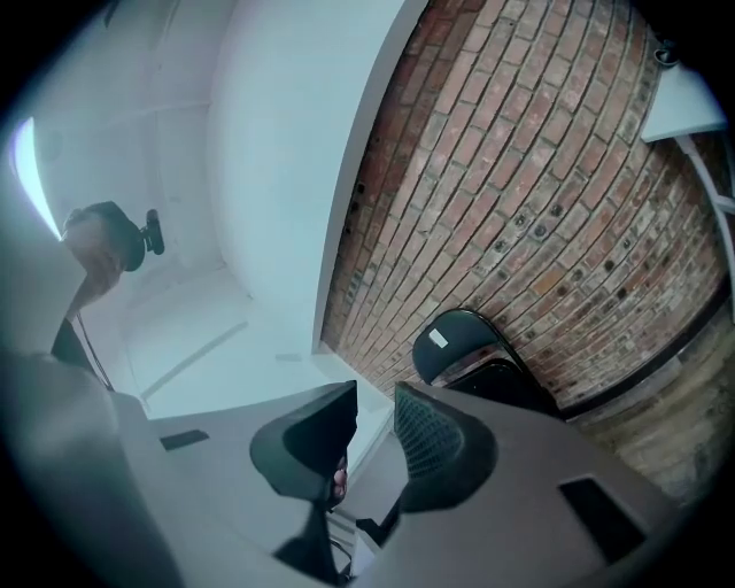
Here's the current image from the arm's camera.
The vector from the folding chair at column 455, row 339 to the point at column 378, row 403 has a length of 96.4 centimeters.
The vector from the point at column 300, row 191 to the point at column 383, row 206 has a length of 31.1 centimeters.
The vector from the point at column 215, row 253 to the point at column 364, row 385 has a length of 216.5 centimeters.
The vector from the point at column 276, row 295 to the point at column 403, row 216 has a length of 102.2 centimeters.
